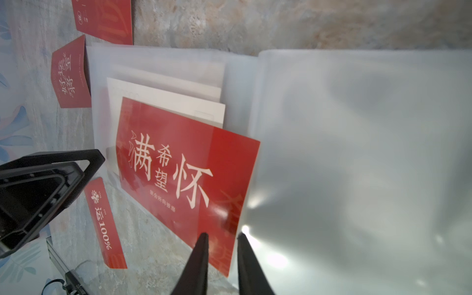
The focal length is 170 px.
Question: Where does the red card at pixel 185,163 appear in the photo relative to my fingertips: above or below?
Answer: above

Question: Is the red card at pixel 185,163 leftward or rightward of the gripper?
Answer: left

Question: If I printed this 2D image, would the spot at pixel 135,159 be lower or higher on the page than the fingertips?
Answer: higher

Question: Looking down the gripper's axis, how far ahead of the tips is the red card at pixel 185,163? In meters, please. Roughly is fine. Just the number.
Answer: 0.04

